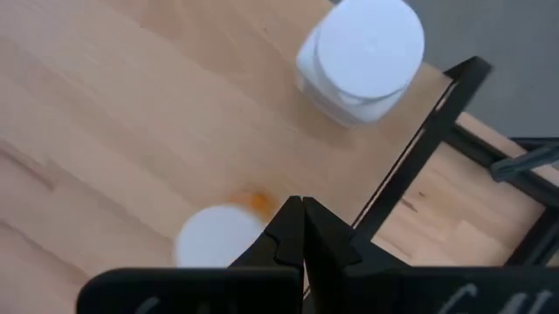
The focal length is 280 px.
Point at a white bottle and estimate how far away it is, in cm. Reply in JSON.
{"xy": [360, 57], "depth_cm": 10.5}
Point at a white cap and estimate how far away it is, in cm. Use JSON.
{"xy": [220, 232], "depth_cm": 13.0}
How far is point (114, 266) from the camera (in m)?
0.363
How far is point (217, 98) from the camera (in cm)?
19.3
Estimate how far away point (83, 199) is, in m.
0.360
